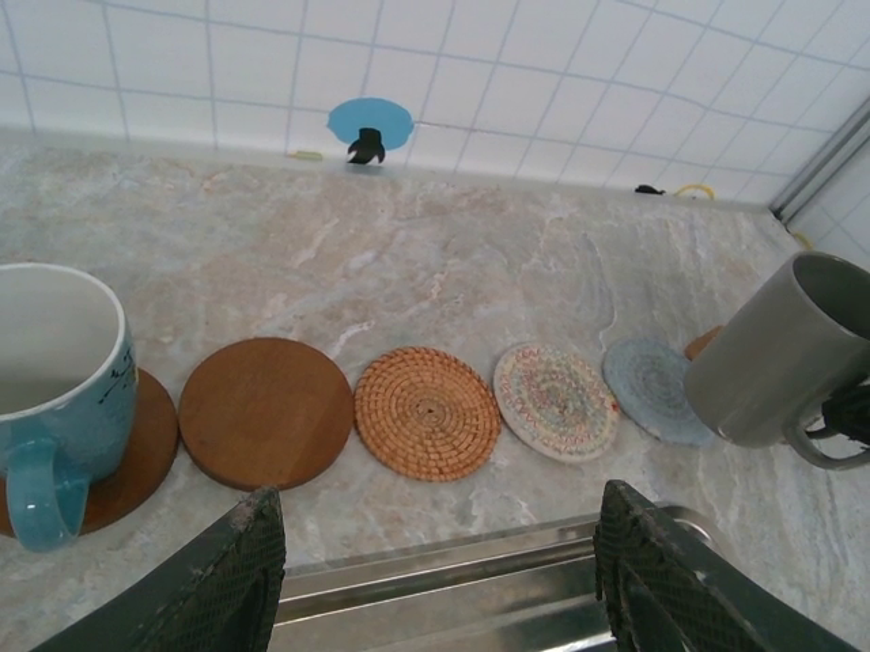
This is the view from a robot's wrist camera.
Q1. my fingertips and the grey cup at (770,356), less than 46 centimeters apart?
a. Yes
b. No
A1. a

Q2. Distance between end-effector fingertips and the pale blue coaster at (650,389)?
a. 40.1 centimeters
b. 18.3 centimeters
c. 87.8 centimeters
A2. a

